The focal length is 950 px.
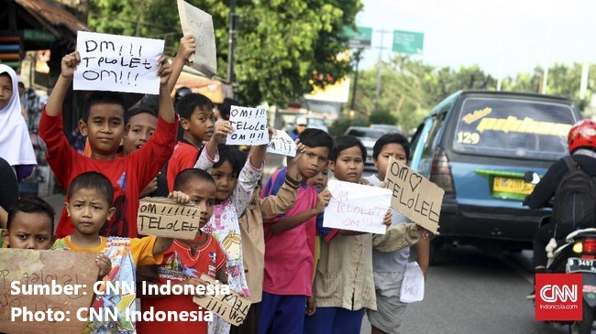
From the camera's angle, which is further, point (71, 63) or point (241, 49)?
point (241, 49)

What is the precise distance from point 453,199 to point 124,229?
646 cm

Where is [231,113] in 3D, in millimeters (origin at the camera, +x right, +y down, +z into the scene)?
(-335, -273, 4770)

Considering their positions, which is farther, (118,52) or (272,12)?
(272,12)

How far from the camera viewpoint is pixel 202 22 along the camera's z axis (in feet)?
15.5

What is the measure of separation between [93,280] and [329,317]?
6.75 ft

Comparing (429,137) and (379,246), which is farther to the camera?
(429,137)

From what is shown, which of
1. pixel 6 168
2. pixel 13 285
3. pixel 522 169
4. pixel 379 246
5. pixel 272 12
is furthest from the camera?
pixel 272 12

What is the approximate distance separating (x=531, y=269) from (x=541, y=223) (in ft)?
12.1

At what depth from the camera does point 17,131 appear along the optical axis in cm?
514

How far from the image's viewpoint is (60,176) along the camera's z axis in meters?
4.34

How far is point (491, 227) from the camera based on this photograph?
10.2 metres

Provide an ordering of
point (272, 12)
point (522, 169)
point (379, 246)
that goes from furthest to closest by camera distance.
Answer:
point (272, 12) → point (522, 169) → point (379, 246)

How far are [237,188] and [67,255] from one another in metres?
1.32

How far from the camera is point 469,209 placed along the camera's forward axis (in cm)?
1024

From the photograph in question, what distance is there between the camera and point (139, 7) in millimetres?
31531

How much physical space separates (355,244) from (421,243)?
0.49m

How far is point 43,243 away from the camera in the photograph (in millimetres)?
4000

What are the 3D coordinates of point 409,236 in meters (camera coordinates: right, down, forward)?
(0.67, 0.42, 5.65)

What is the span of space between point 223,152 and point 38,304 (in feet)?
4.85

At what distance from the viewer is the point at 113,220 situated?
4.23m

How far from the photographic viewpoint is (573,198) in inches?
283

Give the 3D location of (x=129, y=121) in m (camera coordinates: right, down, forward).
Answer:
(-0.96, -0.26, 5.41)
